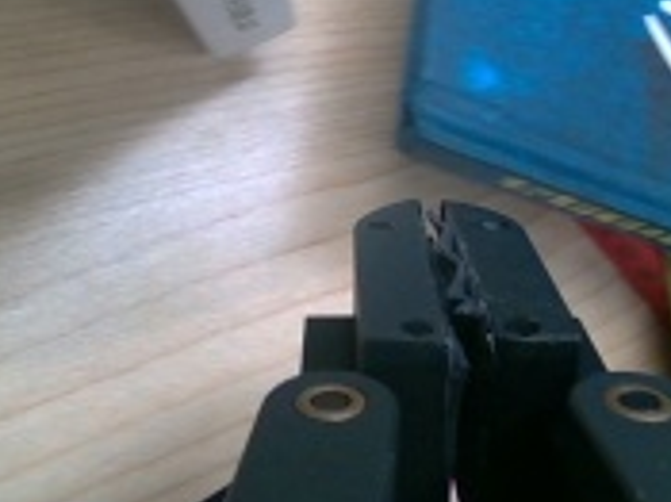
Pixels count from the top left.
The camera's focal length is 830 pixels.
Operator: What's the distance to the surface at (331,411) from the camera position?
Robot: 72 mm.
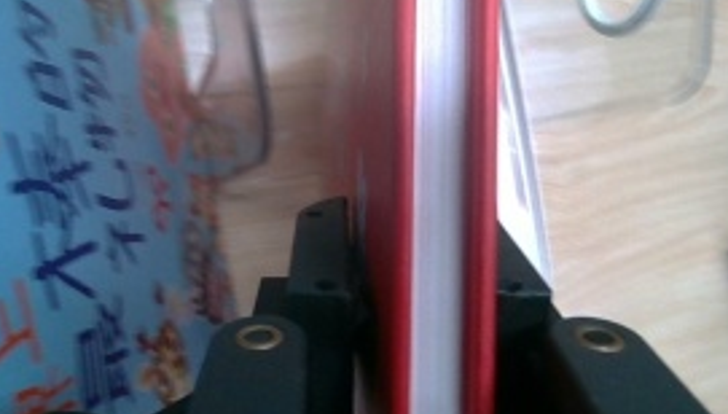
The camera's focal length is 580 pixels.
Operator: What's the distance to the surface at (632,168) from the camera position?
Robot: 398 mm.
